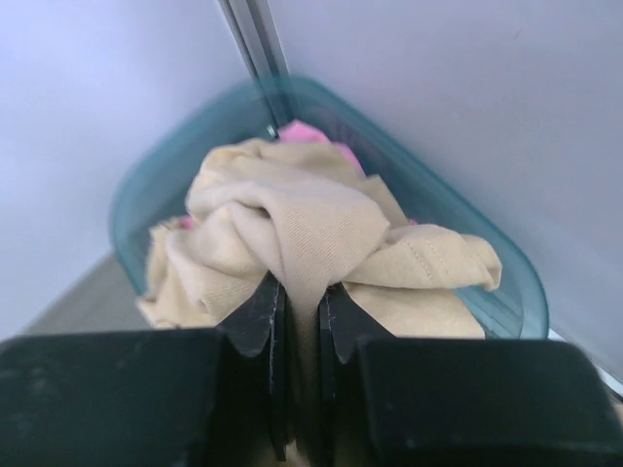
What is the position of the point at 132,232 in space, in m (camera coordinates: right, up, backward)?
(-0.169, 0.001, -0.356)

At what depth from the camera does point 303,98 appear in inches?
14.96

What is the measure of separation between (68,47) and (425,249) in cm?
28.9

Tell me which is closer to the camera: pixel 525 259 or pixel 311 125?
pixel 525 259

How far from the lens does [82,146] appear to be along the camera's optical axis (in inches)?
12.81

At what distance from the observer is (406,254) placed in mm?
138

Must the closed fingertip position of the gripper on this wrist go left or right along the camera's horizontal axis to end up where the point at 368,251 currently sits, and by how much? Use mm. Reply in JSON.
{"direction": "right", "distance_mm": 21}

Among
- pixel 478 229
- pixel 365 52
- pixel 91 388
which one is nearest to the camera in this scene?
pixel 91 388

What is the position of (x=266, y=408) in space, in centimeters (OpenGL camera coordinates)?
(-0.8, -2.8, -6.2)

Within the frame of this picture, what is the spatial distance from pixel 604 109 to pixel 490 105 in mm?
60

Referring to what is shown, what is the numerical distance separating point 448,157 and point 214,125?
239 mm

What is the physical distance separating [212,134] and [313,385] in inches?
13.69

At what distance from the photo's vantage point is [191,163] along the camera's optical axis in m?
0.400

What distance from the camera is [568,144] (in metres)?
0.194

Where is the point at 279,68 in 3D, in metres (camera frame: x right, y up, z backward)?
(-0.034, 0.166, -0.384)

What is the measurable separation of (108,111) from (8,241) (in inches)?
5.76

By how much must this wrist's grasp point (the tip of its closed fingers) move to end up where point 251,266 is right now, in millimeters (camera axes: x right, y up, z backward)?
(-22, 4, -6)

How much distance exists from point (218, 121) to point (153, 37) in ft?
0.338

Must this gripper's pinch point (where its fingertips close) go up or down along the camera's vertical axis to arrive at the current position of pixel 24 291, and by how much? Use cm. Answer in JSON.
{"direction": "down", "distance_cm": 4.1}

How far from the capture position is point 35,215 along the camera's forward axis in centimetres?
33.5

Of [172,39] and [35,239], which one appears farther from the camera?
[35,239]

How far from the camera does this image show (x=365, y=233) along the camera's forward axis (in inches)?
5.14

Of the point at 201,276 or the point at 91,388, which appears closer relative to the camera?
the point at 91,388

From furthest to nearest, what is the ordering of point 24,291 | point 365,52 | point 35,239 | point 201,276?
point 24,291 > point 35,239 > point 365,52 > point 201,276

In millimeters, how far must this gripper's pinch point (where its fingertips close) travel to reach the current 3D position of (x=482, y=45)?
149

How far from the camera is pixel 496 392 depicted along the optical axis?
31 mm

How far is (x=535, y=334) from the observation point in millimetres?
261
